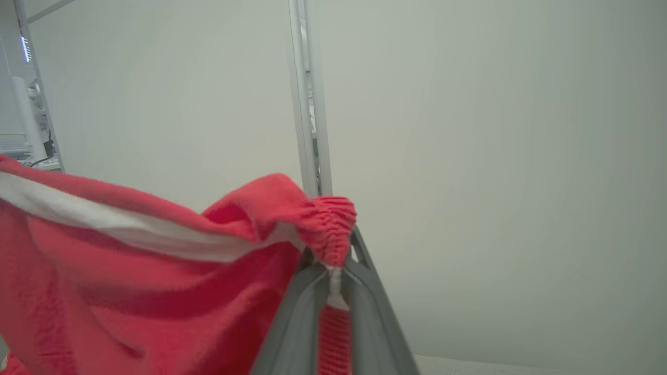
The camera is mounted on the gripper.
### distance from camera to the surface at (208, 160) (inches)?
Approximately 30 in.

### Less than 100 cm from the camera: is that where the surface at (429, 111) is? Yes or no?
Yes

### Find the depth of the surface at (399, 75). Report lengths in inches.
22 in, roughly.

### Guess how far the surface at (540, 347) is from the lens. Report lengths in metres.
Estimated at 0.58 m.

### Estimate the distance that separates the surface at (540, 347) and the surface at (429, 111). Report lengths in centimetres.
Roughly 61 cm in a straight line.

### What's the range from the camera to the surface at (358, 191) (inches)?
Approximately 26 in.

